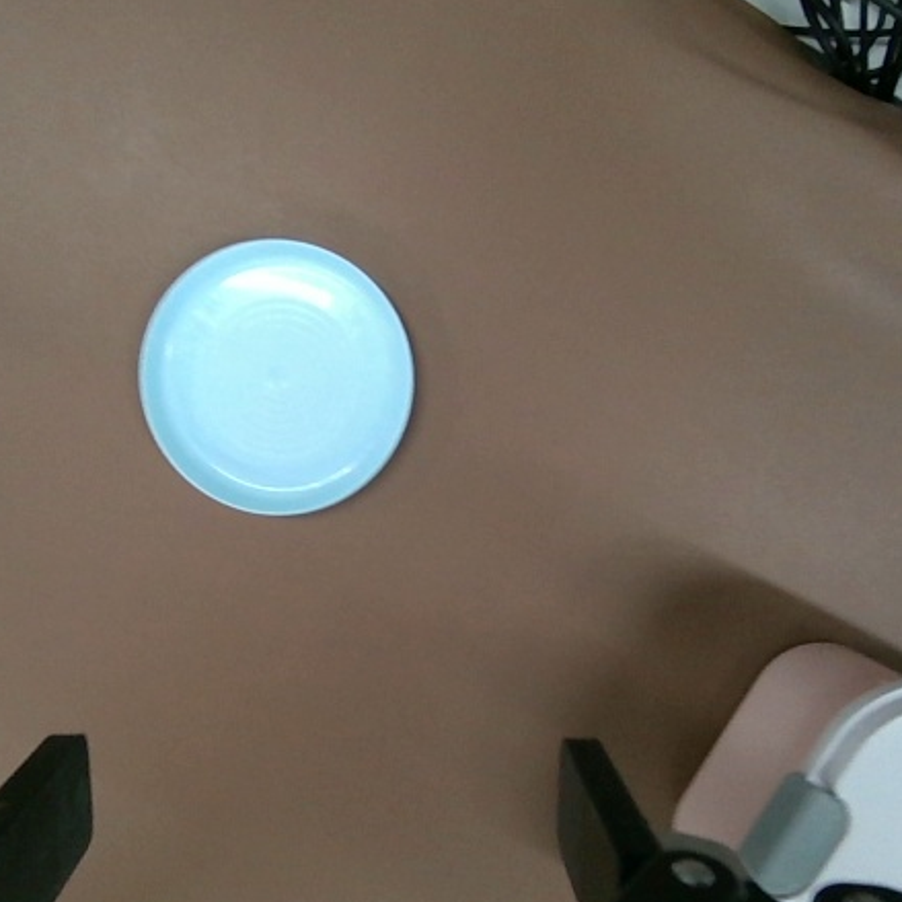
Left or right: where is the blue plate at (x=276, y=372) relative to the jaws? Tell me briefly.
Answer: left
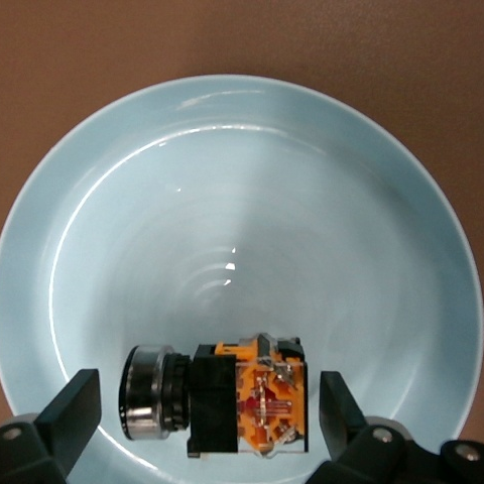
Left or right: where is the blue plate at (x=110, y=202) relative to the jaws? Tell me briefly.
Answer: left
